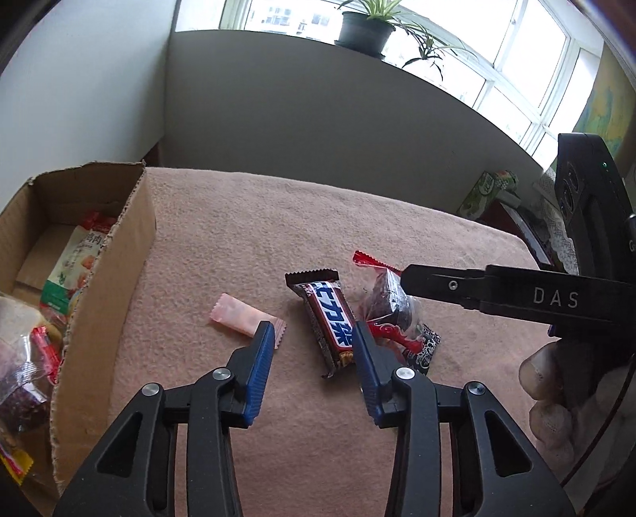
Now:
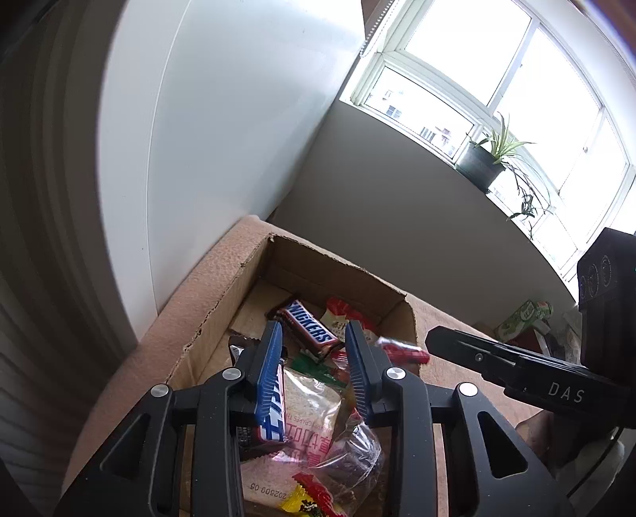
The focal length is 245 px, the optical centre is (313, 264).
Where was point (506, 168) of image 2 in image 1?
[394, 27]
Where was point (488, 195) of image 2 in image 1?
[383, 59]
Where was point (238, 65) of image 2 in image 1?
out of view
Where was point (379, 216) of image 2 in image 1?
[260, 122]
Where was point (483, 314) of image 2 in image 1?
[435, 198]
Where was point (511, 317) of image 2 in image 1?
[470, 194]
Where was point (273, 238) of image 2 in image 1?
[33, 180]
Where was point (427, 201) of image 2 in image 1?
[309, 85]
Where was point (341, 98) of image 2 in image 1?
[179, 29]
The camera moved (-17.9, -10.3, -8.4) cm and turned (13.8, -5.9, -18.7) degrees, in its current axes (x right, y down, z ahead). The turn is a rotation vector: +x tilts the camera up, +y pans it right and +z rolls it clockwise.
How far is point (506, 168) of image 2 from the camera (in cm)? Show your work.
Same point in image 1: (394, 27)
Lens distortion: too large to triangulate
Depth by eye ≈ 55.2 cm
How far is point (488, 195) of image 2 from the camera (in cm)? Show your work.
Same point in image 1: (383, 59)
Lens distortion: too large to triangulate
Depth by eye ≈ 62.6 cm
